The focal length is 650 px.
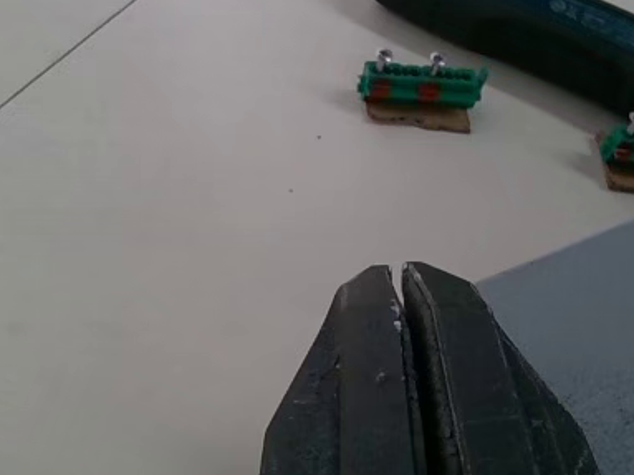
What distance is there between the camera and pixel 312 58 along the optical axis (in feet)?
0.824

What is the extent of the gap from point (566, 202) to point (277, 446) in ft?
0.618

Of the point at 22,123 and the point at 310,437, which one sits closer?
the point at 310,437

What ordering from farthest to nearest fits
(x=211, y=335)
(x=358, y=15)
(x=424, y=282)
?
(x=358, y=15) → (x=211, y=335) → (x=424, y=282)

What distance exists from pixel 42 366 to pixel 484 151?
160mm

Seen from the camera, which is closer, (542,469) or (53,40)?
(542,469)

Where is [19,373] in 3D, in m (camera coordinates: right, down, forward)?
(-0.075, 0.034, 0.166)

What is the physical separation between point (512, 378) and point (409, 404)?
0.011 meters

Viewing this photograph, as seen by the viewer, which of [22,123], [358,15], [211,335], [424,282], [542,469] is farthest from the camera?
[358,15]

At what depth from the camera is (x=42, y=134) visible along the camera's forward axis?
212 millimetres

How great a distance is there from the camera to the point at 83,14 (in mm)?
260

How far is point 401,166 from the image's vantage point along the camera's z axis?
0.737ft

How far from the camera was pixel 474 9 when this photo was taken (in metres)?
0.247

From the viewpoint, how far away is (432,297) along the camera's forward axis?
7.8cm

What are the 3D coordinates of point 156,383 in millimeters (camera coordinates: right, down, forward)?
(-40, 36, 164)

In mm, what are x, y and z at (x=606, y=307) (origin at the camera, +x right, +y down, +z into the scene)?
(56, 13, 123)

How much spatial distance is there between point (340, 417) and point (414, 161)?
0.562ft

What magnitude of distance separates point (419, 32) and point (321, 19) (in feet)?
0.134

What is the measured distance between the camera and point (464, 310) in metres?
0.075

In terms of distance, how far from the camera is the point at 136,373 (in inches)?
6.51

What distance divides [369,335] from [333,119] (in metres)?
0.168

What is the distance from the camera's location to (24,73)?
0.238m
